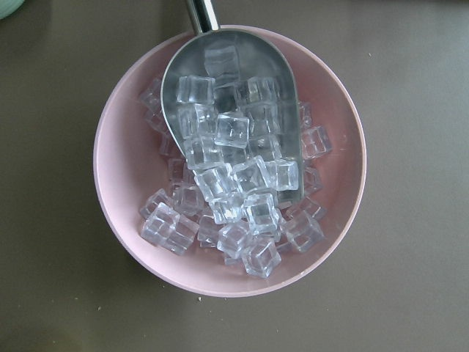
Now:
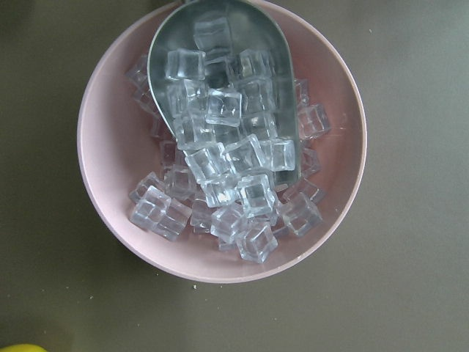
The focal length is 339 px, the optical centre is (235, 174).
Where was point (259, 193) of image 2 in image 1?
[264, 212]
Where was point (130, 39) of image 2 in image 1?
[144, 65]
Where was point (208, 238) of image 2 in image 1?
[214, 252]
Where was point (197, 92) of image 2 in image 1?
[206, 115]
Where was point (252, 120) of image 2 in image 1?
[258, 141]
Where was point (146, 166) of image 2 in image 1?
[156, 182]
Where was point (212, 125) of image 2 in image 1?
[220, 146]
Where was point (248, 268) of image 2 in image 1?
[252, 283]
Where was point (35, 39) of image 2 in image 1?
[51, 60]
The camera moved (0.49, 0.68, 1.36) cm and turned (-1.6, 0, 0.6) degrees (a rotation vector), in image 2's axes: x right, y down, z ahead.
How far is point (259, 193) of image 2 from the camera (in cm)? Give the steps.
Match in image 1: (264, 212)
Lens distortion: small
Corrected for the turn = (264, 212) rotated by (1.6, 0, -0.6) degrees = (264, 202)
Parallax in y = 202 − 193 = 9 px, too small to triangulate
Depth by eye ≈ 24.2 cm
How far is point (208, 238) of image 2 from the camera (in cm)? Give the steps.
Match in image 1: (214, 252)
Lens distortion: small
Corrected for the turn = (214, 252) rotated by (1.6, 0, -0.6) degrees = (215, 242)
Parallax in x = 215 − 208 = 7 px, too small to triangulate
Depth by eye ≈ 28.8 cm
